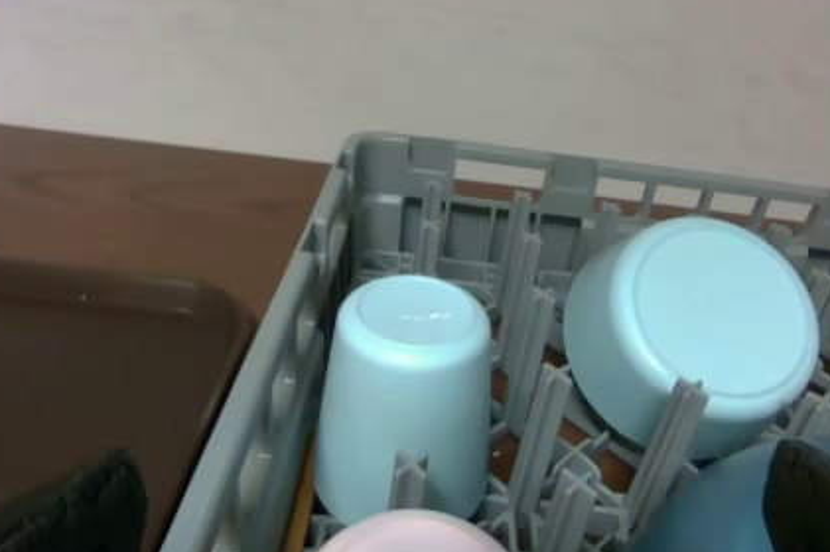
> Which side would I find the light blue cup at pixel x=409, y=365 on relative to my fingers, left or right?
left
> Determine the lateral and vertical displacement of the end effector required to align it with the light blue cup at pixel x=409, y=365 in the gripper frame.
0.011 m to the left, then 0.050 m down
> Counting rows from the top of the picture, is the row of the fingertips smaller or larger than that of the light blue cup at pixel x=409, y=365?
larger
